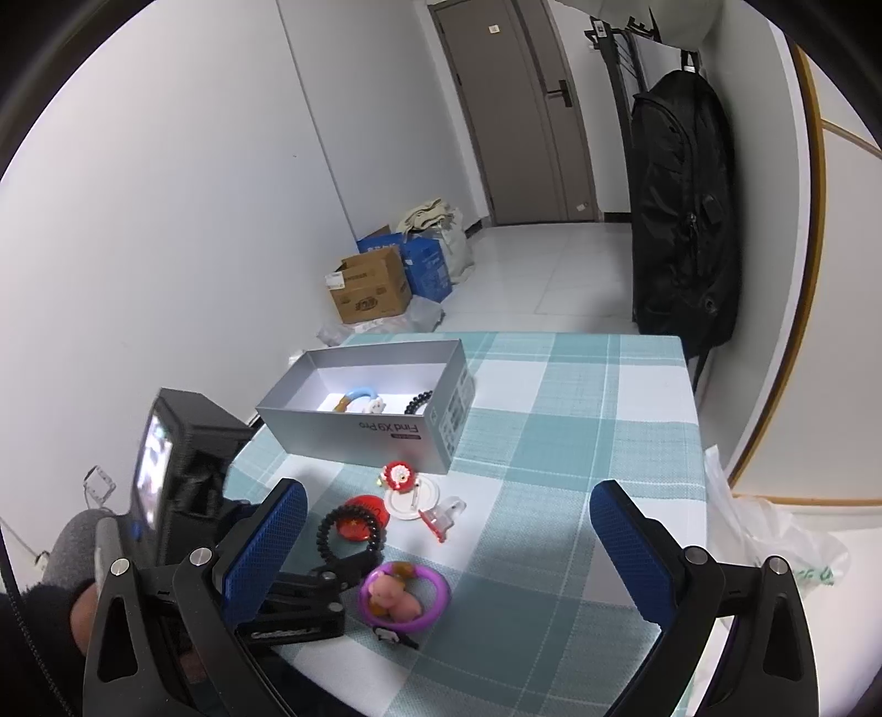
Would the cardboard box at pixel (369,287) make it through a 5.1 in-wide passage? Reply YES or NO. NO
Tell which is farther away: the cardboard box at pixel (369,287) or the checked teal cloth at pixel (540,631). cardboard box
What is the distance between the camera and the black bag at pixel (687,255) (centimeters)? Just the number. 34.6
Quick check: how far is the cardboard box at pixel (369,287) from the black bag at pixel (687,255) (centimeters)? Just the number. 105.3
